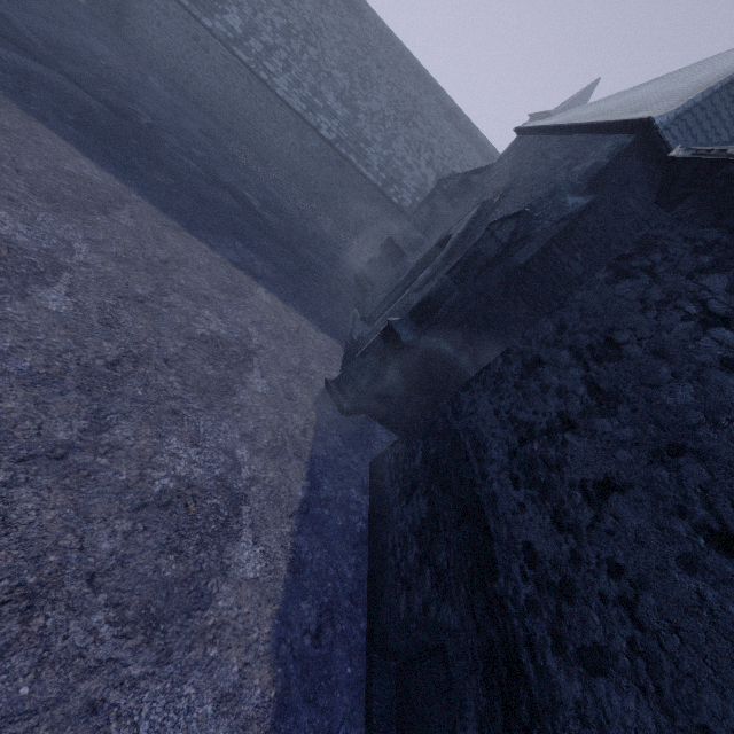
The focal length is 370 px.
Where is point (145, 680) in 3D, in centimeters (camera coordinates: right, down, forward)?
(-206, 291, 341)

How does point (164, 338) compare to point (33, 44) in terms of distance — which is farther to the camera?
point (33, 44)

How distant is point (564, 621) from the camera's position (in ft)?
10.8

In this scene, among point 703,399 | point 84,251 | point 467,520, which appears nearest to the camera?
point 703,399

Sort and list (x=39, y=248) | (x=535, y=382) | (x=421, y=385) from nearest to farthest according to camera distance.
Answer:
1. (x=535, y=382)
2. (x=39, y=248)
3. (x=421, y=385)

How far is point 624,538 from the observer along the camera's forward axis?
3268 millimetres

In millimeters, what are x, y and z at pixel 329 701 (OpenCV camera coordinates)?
(-438, 3928, 4312)

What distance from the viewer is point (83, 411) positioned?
15.3 ft

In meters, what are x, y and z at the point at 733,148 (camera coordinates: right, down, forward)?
(4.18, -2.49, 4.19)

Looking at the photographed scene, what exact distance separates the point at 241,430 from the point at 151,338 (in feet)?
7.10

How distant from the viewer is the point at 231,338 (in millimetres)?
7586

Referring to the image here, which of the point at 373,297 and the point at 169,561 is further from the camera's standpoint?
the point at 373,297

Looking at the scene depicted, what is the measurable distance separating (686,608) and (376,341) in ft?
19.5

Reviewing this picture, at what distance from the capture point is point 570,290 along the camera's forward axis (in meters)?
7.73

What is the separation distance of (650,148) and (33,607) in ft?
33.6

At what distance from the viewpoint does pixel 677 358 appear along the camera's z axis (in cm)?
384

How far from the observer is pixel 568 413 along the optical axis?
4.53 meters

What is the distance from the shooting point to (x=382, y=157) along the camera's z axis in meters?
20.2

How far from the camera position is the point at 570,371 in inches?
193

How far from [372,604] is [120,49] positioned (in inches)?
885

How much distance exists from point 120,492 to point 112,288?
3.81 m

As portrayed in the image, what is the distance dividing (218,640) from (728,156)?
782 cm

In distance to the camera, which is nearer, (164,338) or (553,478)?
(553,478)
